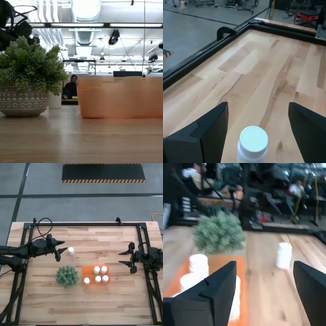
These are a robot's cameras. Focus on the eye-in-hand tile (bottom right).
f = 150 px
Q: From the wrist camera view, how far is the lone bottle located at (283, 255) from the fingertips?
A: That's about 0.333 m.
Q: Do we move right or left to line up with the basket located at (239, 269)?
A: Left for the basket located at (239, 269).
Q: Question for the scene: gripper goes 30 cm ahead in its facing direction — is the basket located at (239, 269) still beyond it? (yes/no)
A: no
